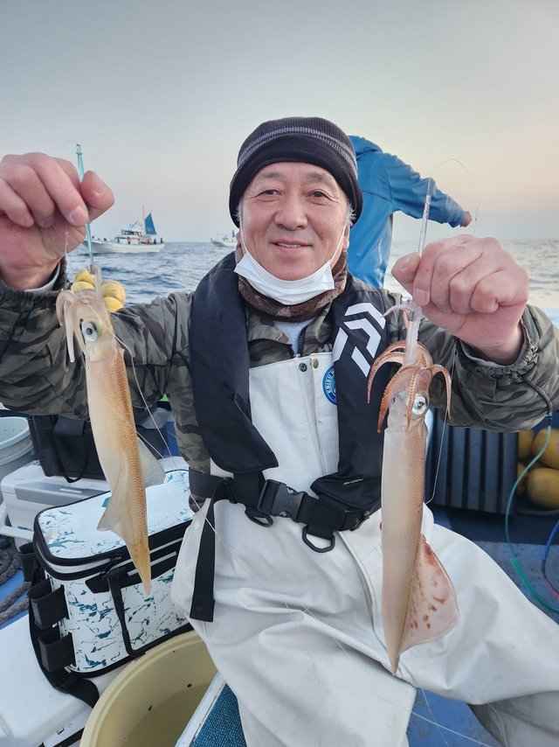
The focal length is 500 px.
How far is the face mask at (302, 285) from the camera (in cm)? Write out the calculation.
Edge pixels: (234, 271), (340, 252)
Physical span ≈ 15.7 cm
Span in pixels = √((340 − 234)² + (271 − 252)²) = 108 px
Depth = focal length × physical span / span in pixels = 500 × 15.7 / 108 = 72.7 cm
